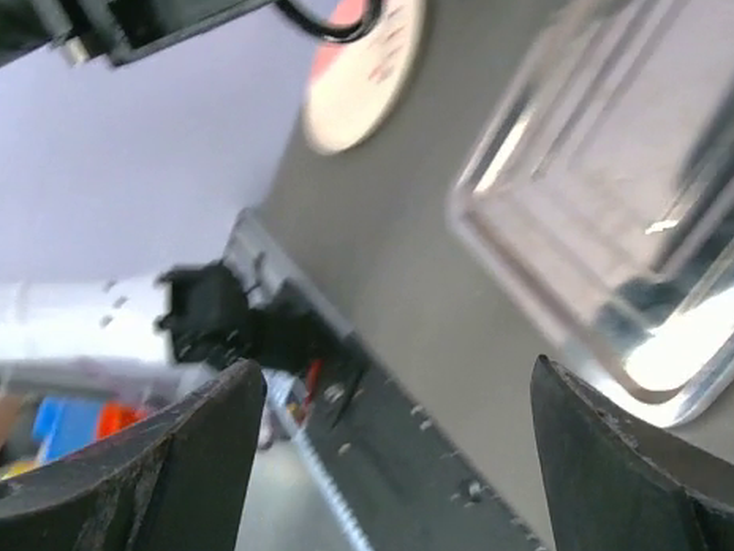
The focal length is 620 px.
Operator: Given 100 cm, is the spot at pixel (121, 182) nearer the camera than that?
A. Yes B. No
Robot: A
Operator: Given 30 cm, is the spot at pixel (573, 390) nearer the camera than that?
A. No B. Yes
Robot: B
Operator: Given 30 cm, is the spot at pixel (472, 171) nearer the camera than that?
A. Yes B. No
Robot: B
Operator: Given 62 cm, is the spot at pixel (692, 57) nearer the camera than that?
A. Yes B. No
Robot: A
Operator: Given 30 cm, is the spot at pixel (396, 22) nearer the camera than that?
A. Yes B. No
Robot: B
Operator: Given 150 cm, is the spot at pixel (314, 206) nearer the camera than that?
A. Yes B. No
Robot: A
